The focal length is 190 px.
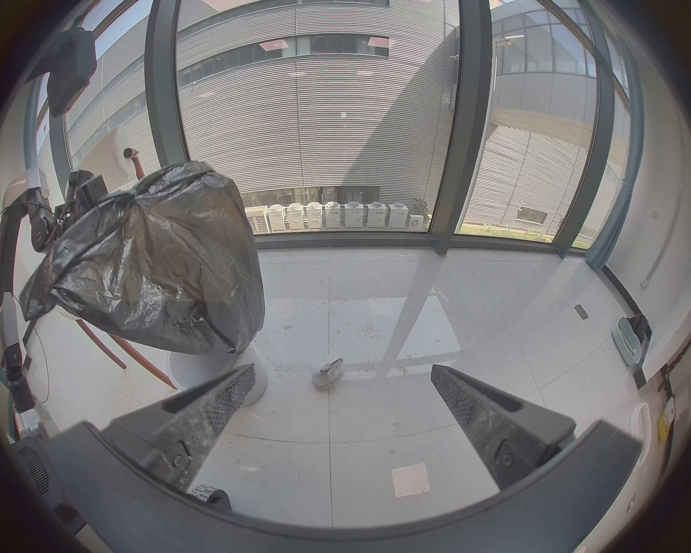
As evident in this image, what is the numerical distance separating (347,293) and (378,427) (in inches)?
20.68

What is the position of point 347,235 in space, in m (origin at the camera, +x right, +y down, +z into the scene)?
(0.019, -0.239, 1.073)

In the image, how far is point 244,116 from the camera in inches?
25.48

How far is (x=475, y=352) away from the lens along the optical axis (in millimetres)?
585

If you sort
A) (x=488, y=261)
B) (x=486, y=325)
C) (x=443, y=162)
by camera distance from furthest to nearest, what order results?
(x=488, y=261), (x=443, y=162), (x=486, y=325)

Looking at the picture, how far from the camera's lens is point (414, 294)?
80.6 centimetres

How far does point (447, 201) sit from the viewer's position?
34.63 inches

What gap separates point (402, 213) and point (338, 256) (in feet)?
1.504

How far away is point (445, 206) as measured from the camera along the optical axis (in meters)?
0.908

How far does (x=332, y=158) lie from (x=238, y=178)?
0.512m

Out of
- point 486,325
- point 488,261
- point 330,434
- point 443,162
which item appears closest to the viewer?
point 330,434

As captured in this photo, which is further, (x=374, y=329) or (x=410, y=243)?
(x=410, y=243)

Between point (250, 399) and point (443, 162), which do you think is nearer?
point (250, 399)

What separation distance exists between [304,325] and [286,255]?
18.84 inches

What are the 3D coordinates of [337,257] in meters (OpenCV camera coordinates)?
(-0.038, -0.105, 0.999)

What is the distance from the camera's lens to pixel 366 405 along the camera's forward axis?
1.592 feet

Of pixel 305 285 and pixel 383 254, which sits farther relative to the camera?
pixel 383 254

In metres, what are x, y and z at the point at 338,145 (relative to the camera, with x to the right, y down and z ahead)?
(-0.025, -0.636, 0.791)

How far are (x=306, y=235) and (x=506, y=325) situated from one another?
3.754ft

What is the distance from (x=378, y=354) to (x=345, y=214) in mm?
764

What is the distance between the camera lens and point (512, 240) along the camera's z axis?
44.03 inches

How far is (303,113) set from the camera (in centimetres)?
67.5

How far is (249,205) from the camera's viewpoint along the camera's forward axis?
96.0 cm
